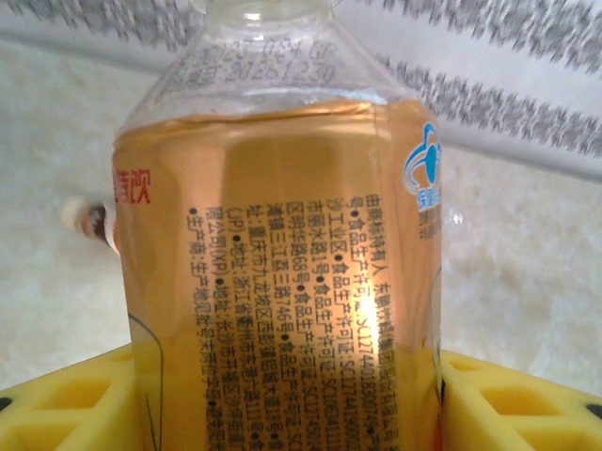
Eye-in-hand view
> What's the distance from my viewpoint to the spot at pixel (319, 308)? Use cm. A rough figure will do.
6 centimeters.
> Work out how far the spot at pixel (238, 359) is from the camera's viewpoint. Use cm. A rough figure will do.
6 centimeters.
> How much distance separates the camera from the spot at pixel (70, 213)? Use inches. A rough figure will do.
15 inches.
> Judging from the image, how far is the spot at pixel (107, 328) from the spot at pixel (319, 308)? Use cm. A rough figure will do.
37 centimeters.
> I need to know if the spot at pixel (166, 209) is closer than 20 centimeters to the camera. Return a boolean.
True
